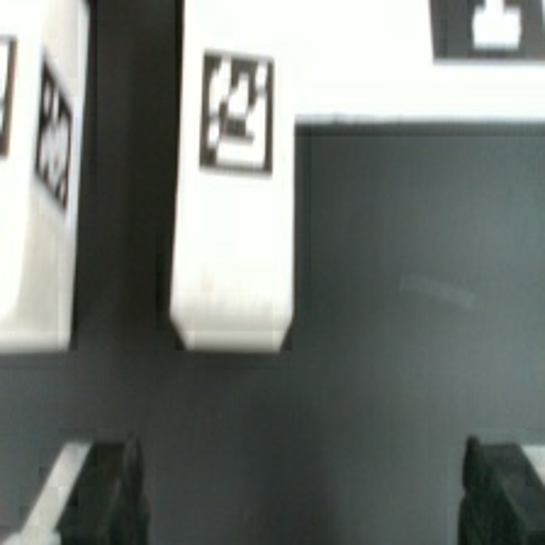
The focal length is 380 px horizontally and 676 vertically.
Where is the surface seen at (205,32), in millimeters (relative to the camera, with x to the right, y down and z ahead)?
(-20, -37, 108)

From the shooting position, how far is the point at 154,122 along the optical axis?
13.4cm

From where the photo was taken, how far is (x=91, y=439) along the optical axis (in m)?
0.120

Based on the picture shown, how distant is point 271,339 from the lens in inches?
4.52

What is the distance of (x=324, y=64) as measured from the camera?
14.1 centimetres

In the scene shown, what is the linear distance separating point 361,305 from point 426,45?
63 millimetres

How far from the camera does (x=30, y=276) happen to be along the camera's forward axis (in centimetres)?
10.2

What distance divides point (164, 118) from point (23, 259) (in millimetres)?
53

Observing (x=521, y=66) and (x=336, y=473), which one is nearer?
(x=336, y=473)

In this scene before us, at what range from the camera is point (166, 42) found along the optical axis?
139mm

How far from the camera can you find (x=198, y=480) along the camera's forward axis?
4.70 inches

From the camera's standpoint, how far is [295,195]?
0.441ft

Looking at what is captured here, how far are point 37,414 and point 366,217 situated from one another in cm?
11.2

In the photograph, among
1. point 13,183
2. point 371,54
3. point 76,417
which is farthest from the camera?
point 371,54

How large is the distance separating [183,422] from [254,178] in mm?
51

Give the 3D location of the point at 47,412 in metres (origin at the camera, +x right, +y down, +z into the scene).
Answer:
(-0.071, 0.025, 0.119)

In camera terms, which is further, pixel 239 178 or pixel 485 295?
pixel 485 295

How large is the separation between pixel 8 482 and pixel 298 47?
124 mm

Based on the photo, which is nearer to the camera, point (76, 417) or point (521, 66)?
point (76, 417)

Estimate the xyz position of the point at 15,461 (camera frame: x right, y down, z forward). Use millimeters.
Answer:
(-79, 33, 117)

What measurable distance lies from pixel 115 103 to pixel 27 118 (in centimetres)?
3.5

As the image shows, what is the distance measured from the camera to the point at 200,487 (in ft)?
0.391

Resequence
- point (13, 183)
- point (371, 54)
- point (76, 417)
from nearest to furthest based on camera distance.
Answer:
point (13, 183) → point (76, 417) → point (371, 54)
